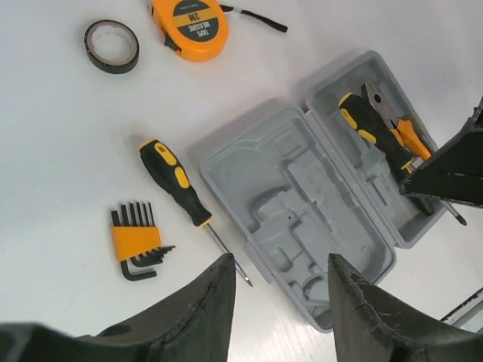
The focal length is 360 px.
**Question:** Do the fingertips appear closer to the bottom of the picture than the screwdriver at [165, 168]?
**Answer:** Yes

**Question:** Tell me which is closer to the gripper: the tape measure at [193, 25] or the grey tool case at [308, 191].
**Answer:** grey tool case

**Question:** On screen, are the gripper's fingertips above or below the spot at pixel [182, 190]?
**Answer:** Below

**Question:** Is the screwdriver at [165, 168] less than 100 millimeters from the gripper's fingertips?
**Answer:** No

